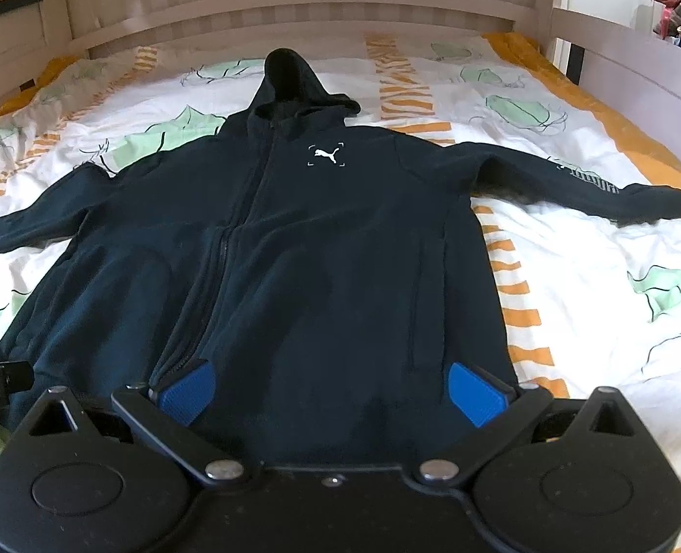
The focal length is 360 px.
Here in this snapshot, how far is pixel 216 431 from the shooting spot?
0.599 ft

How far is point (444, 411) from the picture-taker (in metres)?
0.189

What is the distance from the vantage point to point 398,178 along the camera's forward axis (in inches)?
14.60

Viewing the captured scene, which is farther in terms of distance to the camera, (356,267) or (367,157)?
(367,157)

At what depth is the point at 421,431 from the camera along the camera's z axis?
0.182 metres

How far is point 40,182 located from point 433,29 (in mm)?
1208

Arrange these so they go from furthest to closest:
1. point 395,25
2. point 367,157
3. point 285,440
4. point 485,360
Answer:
point 395,25
point 367,157
point 485,360
point 285,440

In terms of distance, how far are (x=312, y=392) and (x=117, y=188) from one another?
0.379m

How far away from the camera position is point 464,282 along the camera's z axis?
0.845 ft

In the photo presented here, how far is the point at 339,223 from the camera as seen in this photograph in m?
0.321

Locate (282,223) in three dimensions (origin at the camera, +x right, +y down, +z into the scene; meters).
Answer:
(-0.052, -0.048, 0.324)

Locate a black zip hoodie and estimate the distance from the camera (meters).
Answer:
[329,253], 0.289 meters

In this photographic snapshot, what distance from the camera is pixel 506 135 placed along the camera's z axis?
1.552ft

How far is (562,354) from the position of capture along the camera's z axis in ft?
0.703

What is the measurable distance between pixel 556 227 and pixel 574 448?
31.9 cm

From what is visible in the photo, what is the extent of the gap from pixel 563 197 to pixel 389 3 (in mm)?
1059

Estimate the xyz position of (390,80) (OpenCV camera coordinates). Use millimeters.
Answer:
(108, -416, 686)

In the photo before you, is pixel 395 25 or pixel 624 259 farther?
pixel 395 25
